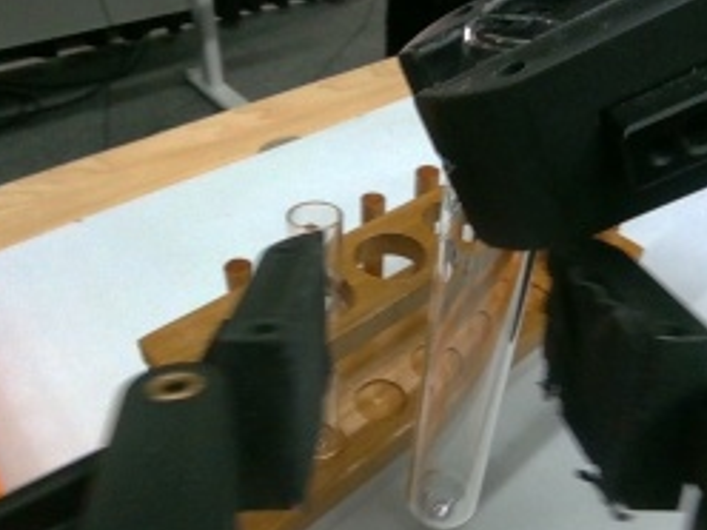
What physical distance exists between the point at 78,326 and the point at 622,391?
265 millimetres

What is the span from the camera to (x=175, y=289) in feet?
1.003

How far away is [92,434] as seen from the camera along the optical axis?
24.3 cm

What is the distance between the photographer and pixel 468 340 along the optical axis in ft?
0.348

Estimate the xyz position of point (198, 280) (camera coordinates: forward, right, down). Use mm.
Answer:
(310, -76, 8)

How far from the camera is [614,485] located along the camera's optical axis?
76mm

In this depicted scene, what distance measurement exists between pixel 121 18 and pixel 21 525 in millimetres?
1747

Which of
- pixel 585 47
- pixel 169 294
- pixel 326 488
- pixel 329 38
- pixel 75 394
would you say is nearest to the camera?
pixel 585 47

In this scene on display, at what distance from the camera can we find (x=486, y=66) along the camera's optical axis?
75mm

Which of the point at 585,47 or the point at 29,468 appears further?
the point at 29,468

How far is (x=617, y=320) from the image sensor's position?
7.2cm

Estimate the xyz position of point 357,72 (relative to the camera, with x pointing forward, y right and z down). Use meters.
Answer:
(0.543, 0.005, -0.169)

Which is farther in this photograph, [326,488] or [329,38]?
[329,38]

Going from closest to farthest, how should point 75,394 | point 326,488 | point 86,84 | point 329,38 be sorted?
point 326,488 → point 75,394 → point 86,84 → point 329,38

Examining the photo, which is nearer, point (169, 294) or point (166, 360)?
point (166, 360)

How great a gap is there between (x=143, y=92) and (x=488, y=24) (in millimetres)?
1927

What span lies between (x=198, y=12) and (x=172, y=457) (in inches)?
69.70

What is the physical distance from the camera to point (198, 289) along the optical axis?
30.6cm

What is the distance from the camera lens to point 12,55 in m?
1.882

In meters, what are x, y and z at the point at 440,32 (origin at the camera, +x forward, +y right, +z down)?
(0.087, 0.012, -0.033)

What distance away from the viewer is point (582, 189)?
70mm

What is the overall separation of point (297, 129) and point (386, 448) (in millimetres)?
299

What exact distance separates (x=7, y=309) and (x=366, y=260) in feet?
0.634
